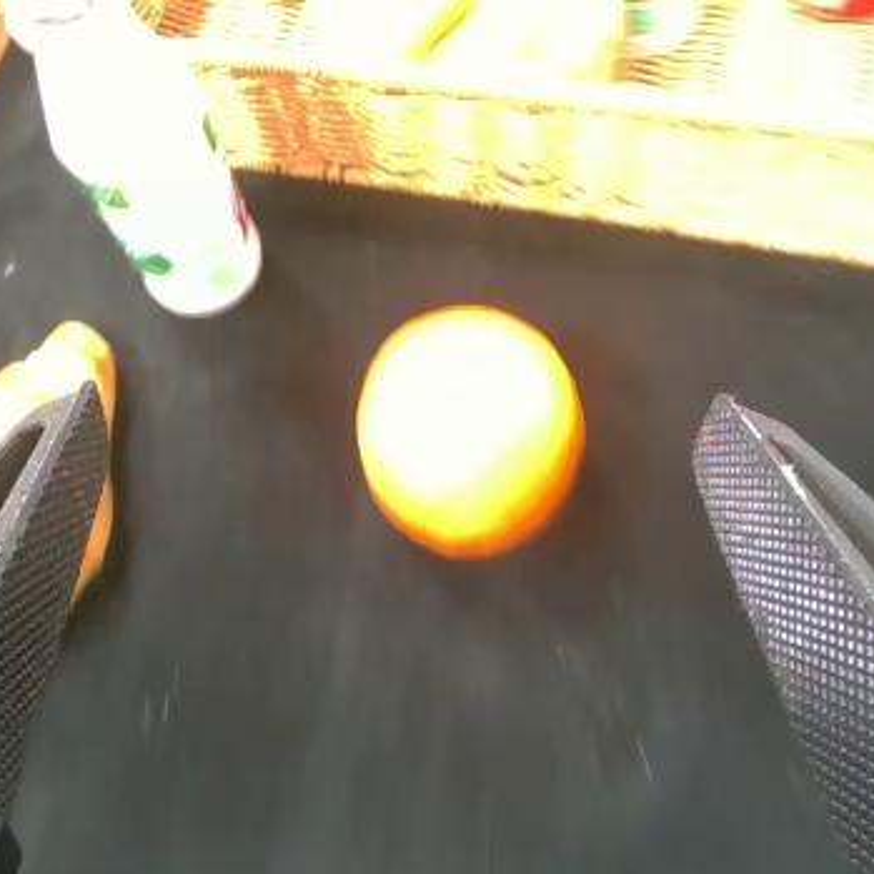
A grasp on the dimpled orange at pixel <472, 414> requires a jaw opening of about 6.7cm.
